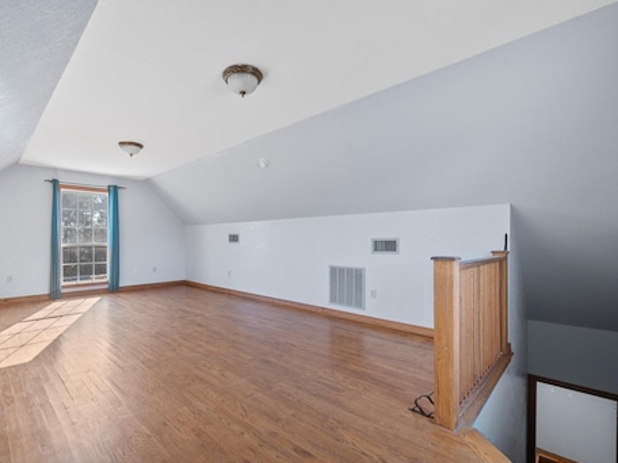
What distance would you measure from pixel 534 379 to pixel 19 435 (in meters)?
5.45

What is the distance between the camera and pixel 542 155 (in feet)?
9.10

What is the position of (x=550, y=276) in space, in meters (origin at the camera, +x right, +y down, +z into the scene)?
(2.68, 0.51, 3.94)

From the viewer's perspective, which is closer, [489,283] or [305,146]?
[489,283]

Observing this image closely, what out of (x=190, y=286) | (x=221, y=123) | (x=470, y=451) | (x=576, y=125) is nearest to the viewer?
(x=470, y=451)

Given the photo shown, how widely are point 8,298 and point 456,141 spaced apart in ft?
22.4

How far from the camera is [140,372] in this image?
8.13 feet

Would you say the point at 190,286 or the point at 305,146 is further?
the point at 190,286

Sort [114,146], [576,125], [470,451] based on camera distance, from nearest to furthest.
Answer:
[470,451] → [576,125] → [114,146]

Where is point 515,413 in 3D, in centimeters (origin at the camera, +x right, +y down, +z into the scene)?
(213, 193, 363)

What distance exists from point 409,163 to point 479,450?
7.84ft

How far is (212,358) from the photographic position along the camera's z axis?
9.45 feet

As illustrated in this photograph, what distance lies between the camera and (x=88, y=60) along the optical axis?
1.89 m

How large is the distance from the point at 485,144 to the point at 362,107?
1084 mm

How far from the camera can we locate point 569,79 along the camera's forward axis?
227cm

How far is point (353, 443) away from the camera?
1801 millimetres

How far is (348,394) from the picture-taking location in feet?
7.70

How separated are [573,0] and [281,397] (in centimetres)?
289

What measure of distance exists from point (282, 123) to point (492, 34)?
1847 mm

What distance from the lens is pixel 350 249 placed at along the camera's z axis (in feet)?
14.6

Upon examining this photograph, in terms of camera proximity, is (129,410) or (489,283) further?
(489,283)

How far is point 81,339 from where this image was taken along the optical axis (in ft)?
10.5

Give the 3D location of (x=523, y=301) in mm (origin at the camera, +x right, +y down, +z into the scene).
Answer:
(2583, 858, 4231)
